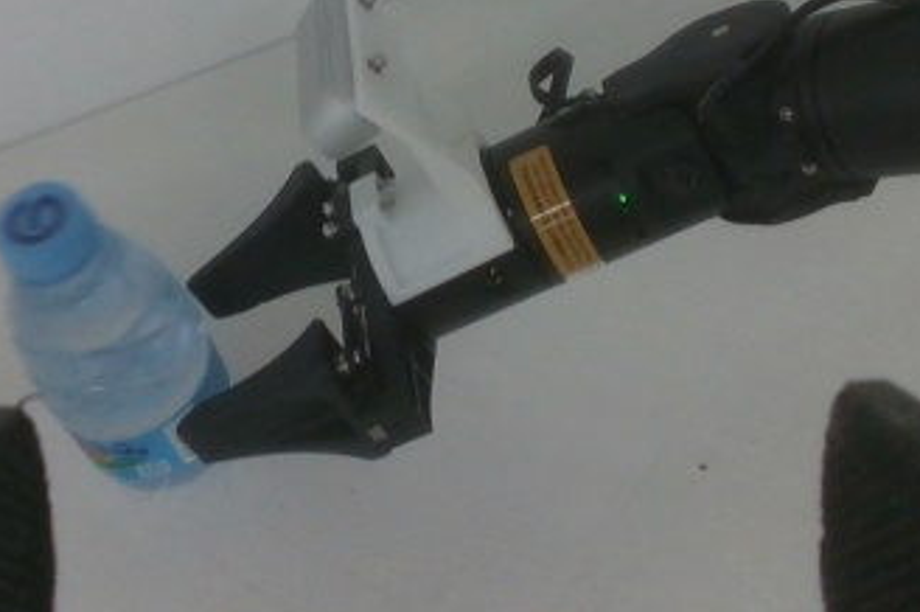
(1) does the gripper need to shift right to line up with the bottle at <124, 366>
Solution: No.
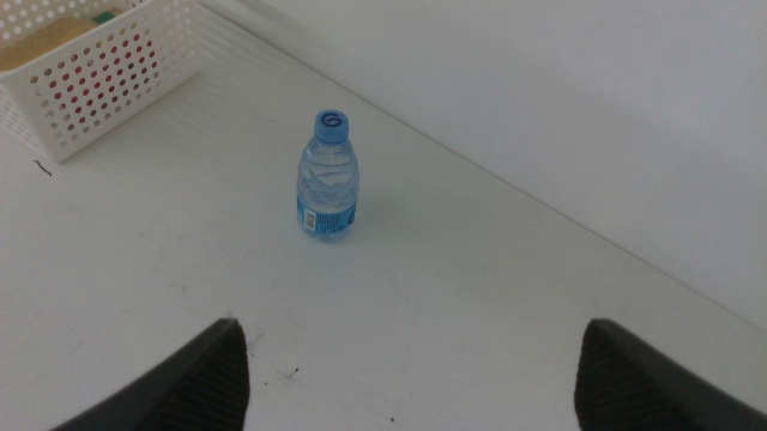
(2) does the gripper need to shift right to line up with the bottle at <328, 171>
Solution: No.
